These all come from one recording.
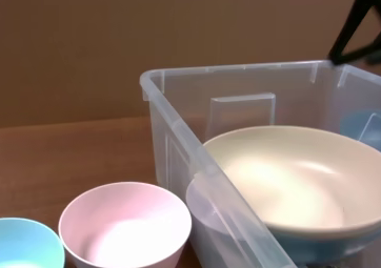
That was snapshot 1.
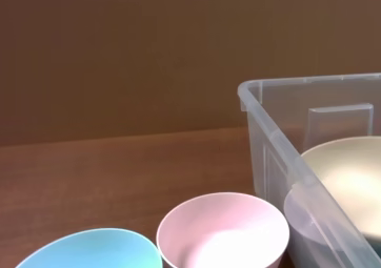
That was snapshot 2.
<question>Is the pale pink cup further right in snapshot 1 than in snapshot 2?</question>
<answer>no</answer>
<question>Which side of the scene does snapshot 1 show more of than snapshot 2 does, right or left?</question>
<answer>right</answer>
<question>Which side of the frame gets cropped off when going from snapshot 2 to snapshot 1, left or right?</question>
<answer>left</answer>
